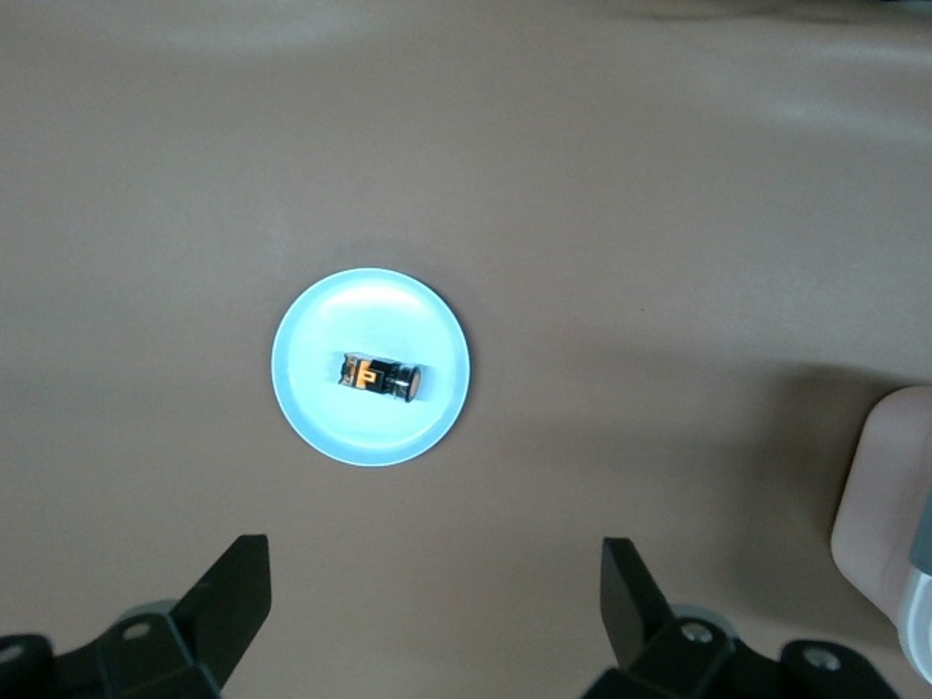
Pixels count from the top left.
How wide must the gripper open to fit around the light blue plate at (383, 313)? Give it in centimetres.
18.7
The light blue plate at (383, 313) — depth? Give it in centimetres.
53.5
